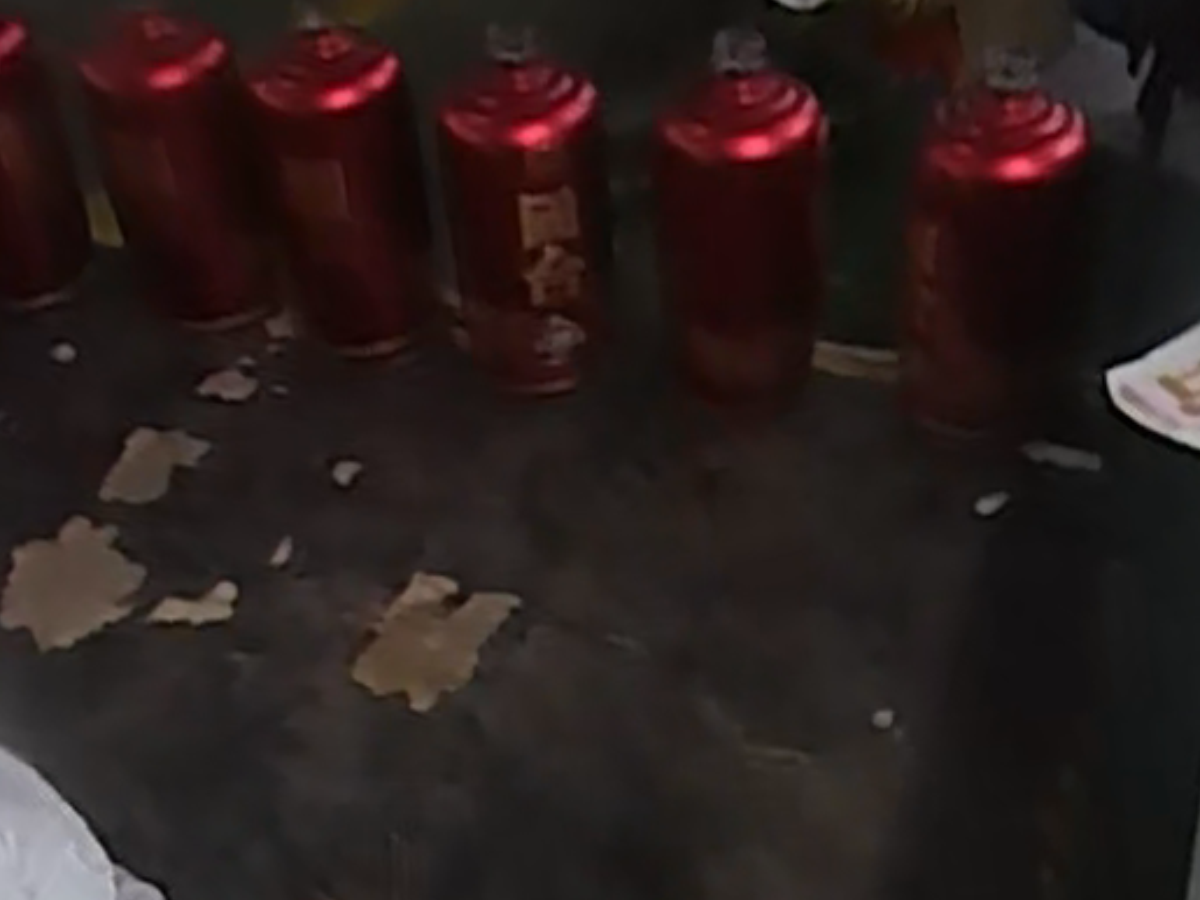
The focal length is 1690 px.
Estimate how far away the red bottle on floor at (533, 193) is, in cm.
87.2
